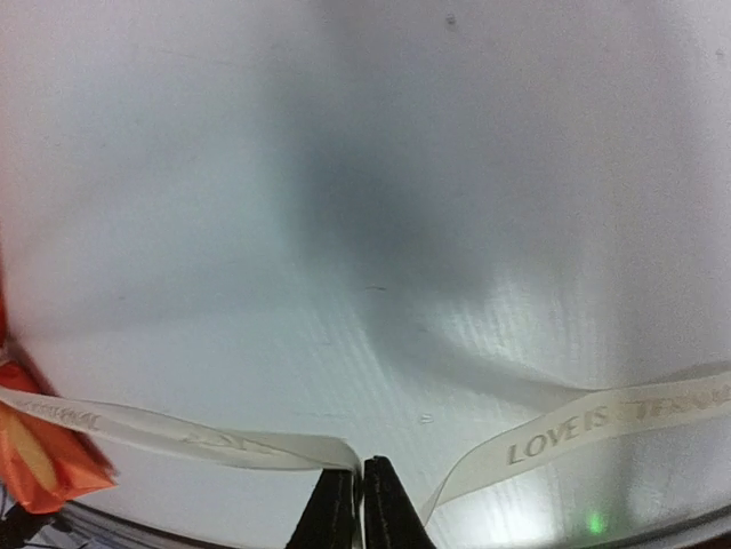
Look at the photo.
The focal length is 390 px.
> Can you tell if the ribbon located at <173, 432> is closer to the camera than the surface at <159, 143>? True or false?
false
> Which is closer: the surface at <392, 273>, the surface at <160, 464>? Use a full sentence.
In the comparison between the surface at <392, 273> and the surface at <160, 464>, the closer to the camera is the surface at <392, 273>.
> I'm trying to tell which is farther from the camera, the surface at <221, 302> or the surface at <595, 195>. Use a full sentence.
In this photo, of the surface at <221, 302> and the surface at <595, 195>, the more distant one is the surface at <221, 302>.
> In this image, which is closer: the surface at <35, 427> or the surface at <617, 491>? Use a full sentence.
Of the surface at <35, 427> and the surface at <617, 491>, the camera is closer to the surface at <617, 491>.
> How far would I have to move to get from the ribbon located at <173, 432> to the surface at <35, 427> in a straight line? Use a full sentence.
distance from the ribbon located at <173, 432> to the surface at <35, 427> is roughly 15.4 centimeters
